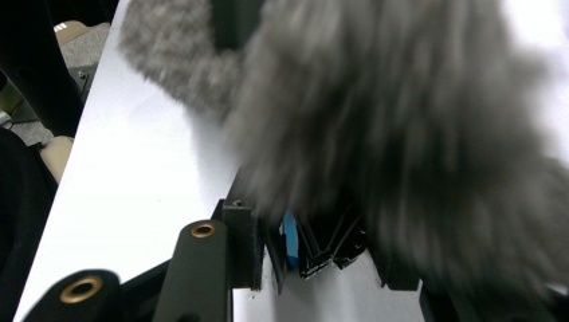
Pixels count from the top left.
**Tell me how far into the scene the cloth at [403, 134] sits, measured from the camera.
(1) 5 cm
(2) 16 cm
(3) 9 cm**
1

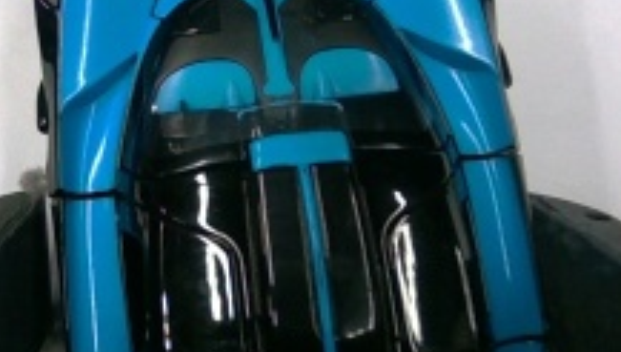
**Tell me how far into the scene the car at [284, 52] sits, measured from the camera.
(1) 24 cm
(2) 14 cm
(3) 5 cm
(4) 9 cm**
4

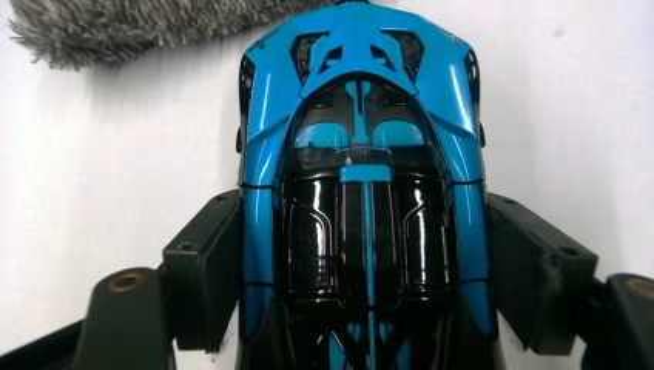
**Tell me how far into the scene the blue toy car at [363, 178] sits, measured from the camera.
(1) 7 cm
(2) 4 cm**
1

